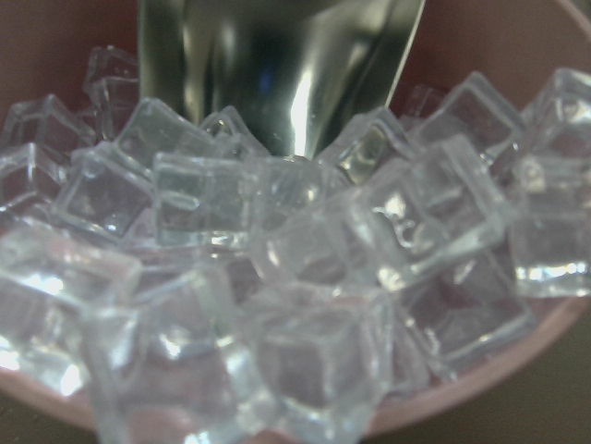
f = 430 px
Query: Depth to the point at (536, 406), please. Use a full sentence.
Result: The distance from the camera to the point at (536, 406) is 18.4 centimeters.
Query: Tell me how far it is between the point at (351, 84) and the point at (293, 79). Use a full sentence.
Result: The segment joining the point at (351, 84) and the point at (293, 79) has a length of 1.7 centimeters.
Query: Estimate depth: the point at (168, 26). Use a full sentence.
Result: Measured from the camera, the point at (168, 26) is 15.7 centimeters away.
